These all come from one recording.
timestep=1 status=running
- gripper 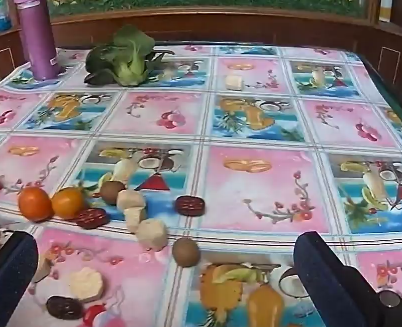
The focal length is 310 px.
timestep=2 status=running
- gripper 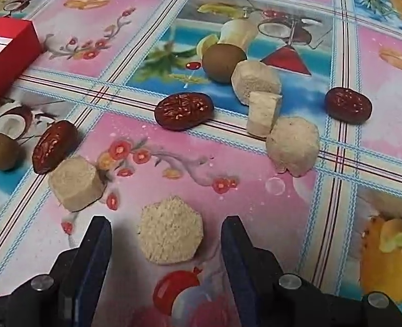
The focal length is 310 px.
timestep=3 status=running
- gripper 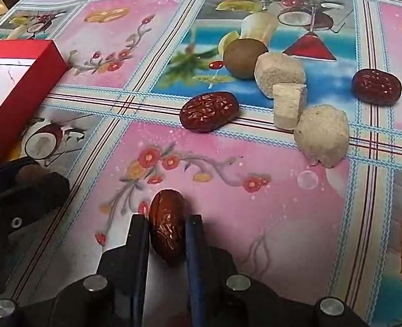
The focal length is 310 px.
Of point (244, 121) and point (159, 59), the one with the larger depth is point (159, 59).
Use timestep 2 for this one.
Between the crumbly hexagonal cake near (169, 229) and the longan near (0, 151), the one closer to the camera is the crumbly hexagonal cake.
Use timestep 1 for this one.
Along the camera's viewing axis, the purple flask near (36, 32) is 50.7 cm out.
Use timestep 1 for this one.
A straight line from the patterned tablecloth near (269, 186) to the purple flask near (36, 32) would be 52.5 cm long.
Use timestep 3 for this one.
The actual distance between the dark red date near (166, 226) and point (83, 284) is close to 4.6 cm.
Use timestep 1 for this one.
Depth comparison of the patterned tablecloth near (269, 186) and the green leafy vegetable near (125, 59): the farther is the green leafy vegetable.
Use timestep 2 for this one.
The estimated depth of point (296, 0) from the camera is 23.4 cm.
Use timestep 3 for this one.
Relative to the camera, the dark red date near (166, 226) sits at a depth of 11.7 cm.
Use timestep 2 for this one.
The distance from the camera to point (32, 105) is 17.8 cm.
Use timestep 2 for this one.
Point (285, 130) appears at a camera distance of 13.8 cm.
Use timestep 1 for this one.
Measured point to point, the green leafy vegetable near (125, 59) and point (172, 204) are 30.0 cm apart.
